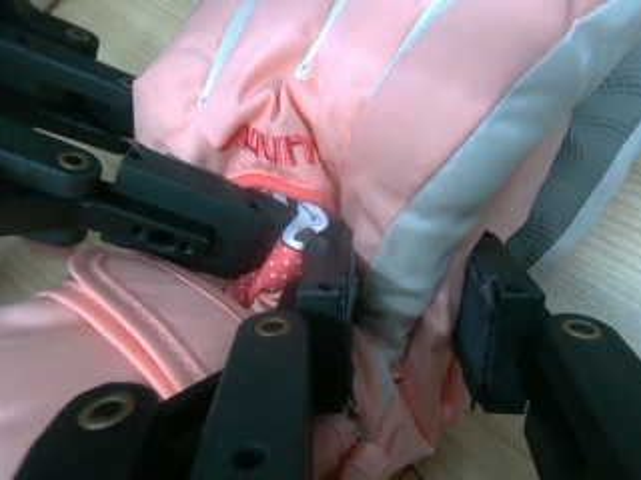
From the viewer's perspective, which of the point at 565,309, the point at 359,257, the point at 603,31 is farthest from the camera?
the point at 565,309

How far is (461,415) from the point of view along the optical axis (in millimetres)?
120

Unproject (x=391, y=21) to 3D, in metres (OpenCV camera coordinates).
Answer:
(0.012, -0.036, 0.071)

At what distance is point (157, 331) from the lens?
0.253 feet

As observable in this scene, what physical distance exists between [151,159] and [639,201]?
138mm

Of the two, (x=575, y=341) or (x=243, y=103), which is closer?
(x=575, y=341)

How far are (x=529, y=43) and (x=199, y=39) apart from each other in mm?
80

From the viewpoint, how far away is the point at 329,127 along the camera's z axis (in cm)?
8.0

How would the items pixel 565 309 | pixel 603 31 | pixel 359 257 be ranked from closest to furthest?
pixel 603 31 → pixel 359 257 → pixel 565 309

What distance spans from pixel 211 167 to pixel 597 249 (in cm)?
11.3

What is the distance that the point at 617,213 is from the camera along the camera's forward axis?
0.127 meters

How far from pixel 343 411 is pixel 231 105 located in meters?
0.069

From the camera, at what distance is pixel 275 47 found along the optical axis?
8.2 cm

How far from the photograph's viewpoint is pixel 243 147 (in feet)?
0.298

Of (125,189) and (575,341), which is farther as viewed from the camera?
(125,189)

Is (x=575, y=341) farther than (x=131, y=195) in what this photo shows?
No

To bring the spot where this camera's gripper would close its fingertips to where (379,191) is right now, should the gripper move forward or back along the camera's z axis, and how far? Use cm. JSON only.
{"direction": "back", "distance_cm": 3.6}

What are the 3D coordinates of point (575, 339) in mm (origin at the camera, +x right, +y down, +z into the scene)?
(38, 15, 62)

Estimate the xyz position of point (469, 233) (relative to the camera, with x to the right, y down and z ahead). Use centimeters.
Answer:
(2.8, -0.1, 8.0)

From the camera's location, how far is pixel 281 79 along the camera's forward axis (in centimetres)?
8.8

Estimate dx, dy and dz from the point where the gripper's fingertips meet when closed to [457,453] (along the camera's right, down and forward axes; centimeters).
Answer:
(2.0, 5.4, 0.8)

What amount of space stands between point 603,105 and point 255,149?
0.312 ft

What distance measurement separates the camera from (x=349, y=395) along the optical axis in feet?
0.246

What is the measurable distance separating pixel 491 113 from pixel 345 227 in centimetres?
3.6

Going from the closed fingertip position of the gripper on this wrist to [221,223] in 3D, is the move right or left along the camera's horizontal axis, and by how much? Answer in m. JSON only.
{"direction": "left", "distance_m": 0.038}

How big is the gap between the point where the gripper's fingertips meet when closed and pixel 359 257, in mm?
31

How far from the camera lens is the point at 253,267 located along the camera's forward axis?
0.095 m
